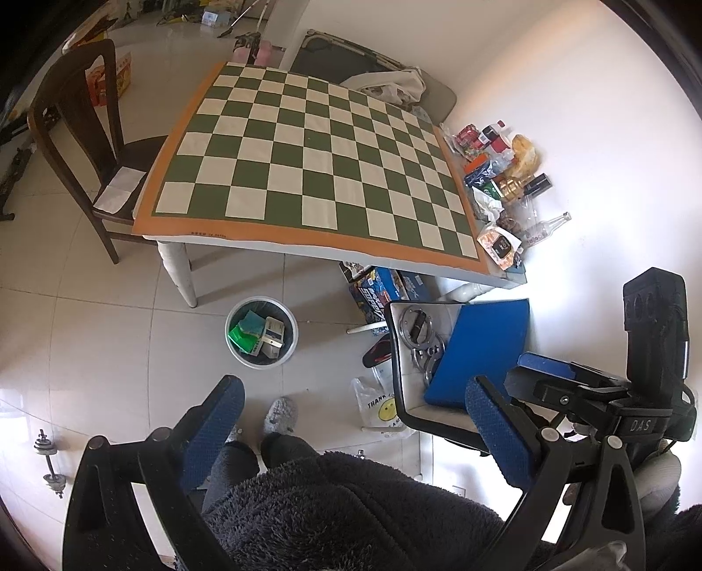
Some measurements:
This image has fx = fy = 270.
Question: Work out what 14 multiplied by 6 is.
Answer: 14 multiplied by 6 is 84.

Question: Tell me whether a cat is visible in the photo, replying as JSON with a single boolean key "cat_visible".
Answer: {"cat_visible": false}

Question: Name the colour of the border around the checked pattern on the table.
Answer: The border is orange-brown.

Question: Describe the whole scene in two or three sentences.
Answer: A table with a checkered cover stands against a white wall in a room with a pale tiled floor, with a wooden chair at its side and bottles and packets crowded along its far right edge. A round bin sits on the floor in front of the table, near an open case and a plastic bag. Someone in a fuzzy dark top is at the bottom of the view, with gripper devices on both sides.

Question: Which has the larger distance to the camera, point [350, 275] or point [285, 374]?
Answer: point [350, 275]

